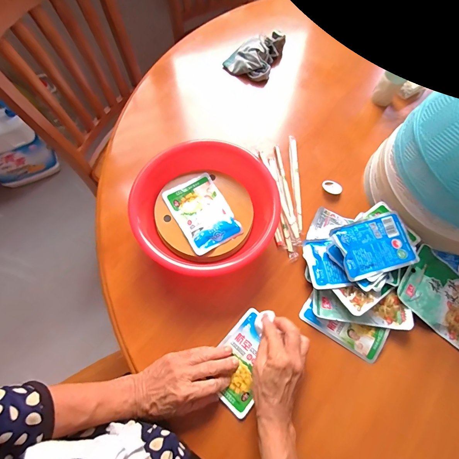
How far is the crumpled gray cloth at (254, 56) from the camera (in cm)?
66.3
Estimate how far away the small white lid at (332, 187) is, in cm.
54.5
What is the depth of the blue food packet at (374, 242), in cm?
45.2
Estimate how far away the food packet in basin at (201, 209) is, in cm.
48.2
